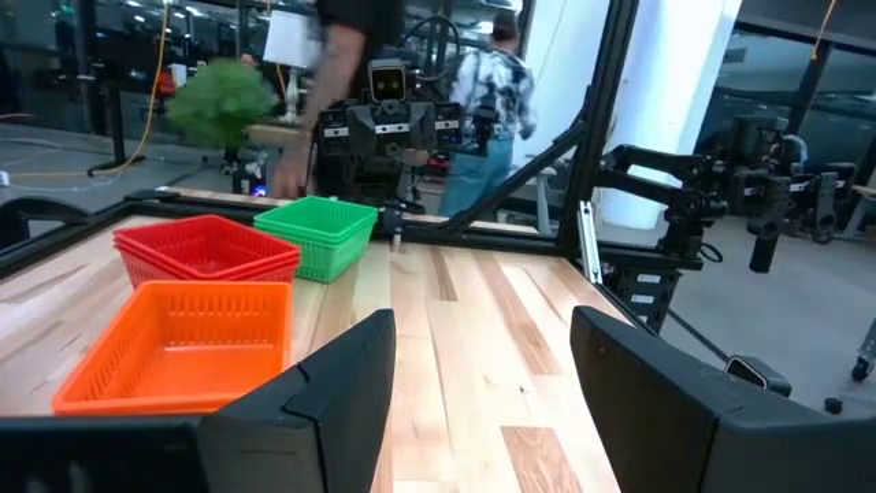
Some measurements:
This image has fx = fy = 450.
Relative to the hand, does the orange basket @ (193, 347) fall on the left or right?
Should be left.
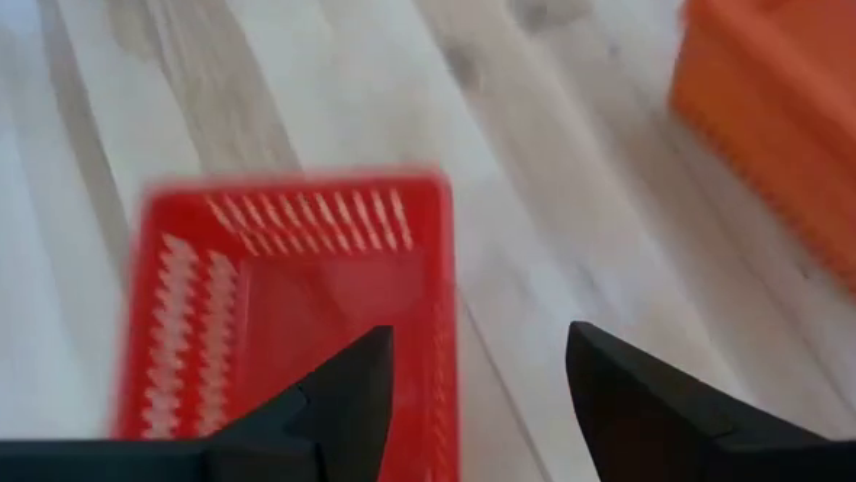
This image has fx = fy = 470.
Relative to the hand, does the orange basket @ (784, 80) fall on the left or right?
Should be right.
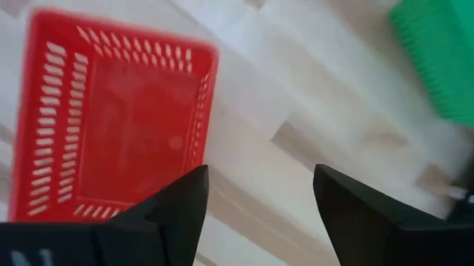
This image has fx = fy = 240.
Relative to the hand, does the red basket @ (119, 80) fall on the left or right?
Should be left.
